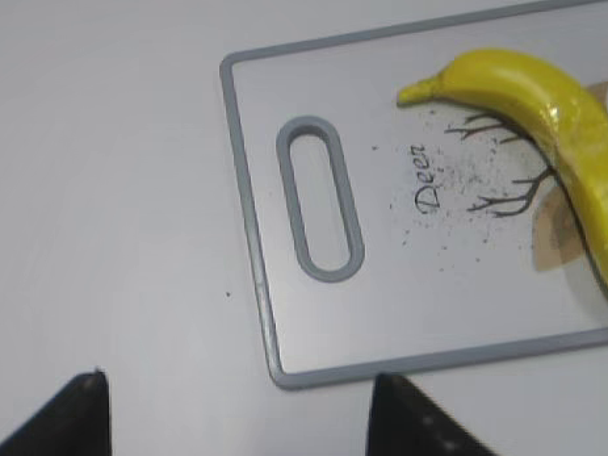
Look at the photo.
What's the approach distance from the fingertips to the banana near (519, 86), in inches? The approach depth from the fingertips to the banana near (519, 86) is about 11.1in.
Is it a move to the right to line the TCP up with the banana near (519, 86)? Yes.
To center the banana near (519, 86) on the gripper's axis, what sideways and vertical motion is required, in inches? To center the banana near (519, 86) on the tool axis, the gripper moves 6.4in right and 1.2in up.
